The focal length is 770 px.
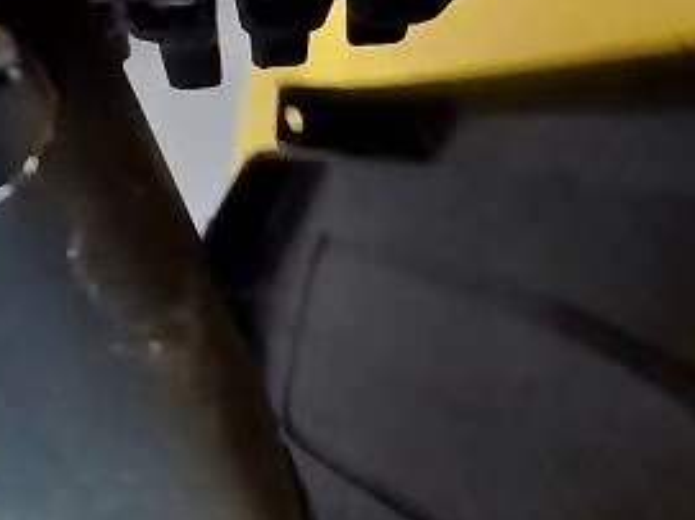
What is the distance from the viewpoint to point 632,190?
0.168 meters

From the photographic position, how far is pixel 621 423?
0.171 m

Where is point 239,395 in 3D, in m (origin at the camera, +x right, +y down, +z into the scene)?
(-0.009, 0.011, 0.064)

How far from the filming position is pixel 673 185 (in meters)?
0.161

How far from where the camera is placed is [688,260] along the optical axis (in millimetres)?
162

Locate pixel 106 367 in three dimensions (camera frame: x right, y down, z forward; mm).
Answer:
(-17, 8, 54)

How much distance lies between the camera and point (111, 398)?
0.180 ft

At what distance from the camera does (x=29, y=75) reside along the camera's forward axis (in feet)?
0.158

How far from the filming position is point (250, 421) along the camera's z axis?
0.213ft

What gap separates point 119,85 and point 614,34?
14.3 cm

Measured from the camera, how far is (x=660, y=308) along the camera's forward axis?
0.545ft

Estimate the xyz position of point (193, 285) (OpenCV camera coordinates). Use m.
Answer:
(-0.012, 0.002, 0.060)

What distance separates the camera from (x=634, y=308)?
170mm

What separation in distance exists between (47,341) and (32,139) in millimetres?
14
